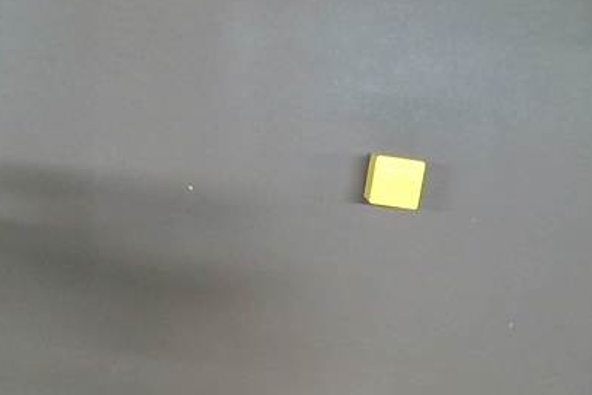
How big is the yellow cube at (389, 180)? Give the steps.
Real size ~ 5.7 cm
Edges: (366, 177), (422, 185)
Size in the image = sqrt((422 - 366)**2 + (185 - 177)**2) = 57 px
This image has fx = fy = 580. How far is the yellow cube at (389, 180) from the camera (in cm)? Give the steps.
Depth = focal length * real size / size in the image = 580 * 5.7 / 57 = 58.0 cm
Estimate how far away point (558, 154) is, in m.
0.62
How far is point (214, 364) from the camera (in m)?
0.68
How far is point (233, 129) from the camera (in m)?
0.63
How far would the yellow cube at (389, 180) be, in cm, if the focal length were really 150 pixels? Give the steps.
Depth = focal length * real size / size in the image = 150 * 5.7 / 57 = 15.0 cm
